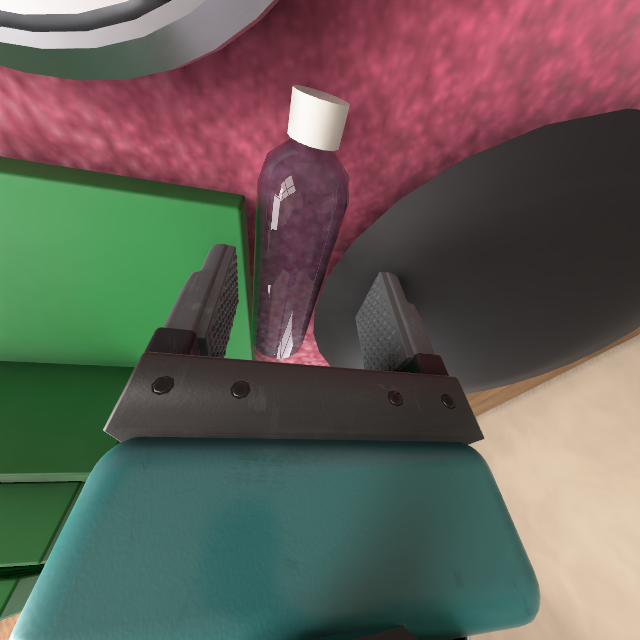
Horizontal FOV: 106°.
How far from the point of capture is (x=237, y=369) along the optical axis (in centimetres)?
6.3

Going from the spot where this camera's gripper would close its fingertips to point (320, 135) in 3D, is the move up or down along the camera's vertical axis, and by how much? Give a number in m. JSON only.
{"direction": "up", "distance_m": 0.051}

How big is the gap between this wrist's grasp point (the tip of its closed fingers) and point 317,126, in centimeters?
6.9

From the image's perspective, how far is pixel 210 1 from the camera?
0.063 m

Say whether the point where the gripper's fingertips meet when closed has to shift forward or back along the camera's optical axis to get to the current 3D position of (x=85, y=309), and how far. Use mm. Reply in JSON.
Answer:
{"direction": "forward", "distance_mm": 45}

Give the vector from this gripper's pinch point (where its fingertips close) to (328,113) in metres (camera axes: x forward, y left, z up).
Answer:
(-0.045, -0.011, 0.056)

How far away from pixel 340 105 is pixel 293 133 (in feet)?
0.064

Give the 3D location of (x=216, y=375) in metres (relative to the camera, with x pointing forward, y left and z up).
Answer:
(0.061, 0.027, -0.014)

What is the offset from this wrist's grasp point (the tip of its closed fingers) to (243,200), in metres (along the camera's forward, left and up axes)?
(0.001, 0.034, 0.048)

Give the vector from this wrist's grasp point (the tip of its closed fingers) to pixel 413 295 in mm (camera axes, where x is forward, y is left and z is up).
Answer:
(15, -65, -3)

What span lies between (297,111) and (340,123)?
1.6 cm

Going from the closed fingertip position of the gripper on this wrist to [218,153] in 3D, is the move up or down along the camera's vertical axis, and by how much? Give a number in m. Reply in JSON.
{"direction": "up", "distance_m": 0.066}

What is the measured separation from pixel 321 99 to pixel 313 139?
0.012 meters

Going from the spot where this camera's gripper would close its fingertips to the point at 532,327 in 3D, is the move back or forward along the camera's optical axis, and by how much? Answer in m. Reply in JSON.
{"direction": "forward", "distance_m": 0.028}

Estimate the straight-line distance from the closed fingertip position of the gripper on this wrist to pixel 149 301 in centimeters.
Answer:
12.2

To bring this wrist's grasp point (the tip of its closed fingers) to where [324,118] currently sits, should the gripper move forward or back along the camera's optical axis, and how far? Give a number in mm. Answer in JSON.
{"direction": "back", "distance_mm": 45}

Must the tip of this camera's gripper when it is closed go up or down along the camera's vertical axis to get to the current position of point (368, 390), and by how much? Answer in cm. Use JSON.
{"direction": "down", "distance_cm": 3.8}

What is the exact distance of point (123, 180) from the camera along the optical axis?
121mm

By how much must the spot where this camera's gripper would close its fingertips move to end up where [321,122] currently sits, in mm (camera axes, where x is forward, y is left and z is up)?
(-44, -9, 54)

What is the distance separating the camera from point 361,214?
0.146m
